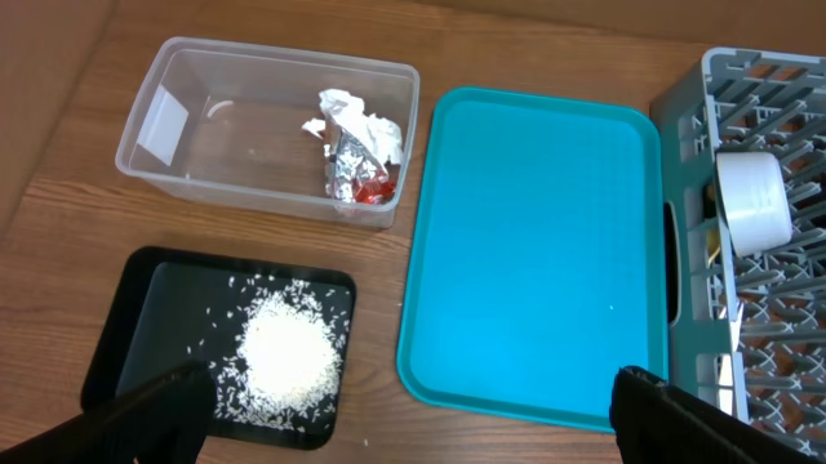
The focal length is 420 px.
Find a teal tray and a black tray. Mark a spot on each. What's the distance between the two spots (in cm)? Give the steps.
Teal tray: at (534, 291), depth ~ 50.5 cm
Black tray: at (173, 285), depth ~ 50.7 cm
Difference in the image plane ~ 43.8 cm
Depth difference = 50.7 - 50.5 = 0.2 cm
Distance = sqrt(difference in the image plane**2 + depth difference**2) = sqrt(43.8**2 + 0.2**2) = 43.8 cm
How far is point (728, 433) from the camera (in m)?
0.064
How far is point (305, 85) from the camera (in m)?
0.539
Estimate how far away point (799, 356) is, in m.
0.471
